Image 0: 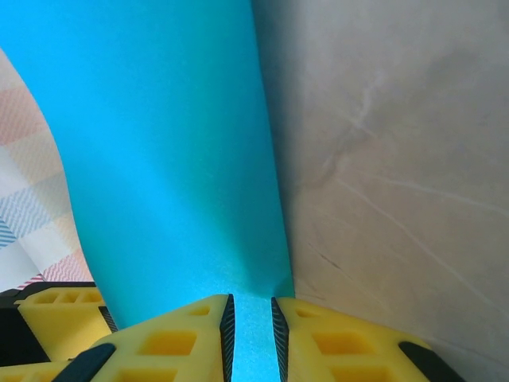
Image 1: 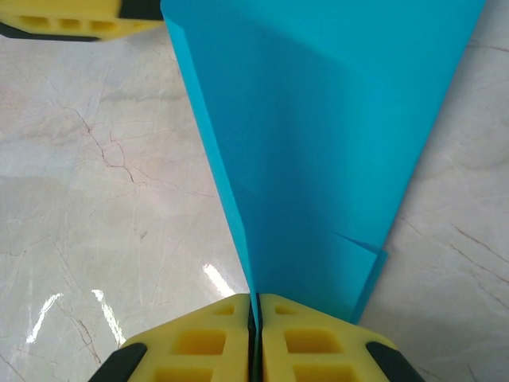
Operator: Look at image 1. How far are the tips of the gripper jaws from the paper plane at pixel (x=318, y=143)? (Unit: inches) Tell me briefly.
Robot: The paper plane at pixel (x=318, y=143) is located 2.1 inches from the end effector's fingertips.
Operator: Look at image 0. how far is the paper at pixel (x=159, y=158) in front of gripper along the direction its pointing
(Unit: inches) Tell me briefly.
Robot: The approach depth from the fingertips to the paper at pixel (x=159, y=158) is about 0.5 inches.
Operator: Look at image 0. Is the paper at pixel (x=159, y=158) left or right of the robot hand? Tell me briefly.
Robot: The lateral correction needed for the paper at pixel (x=159, y=158) is to the left.
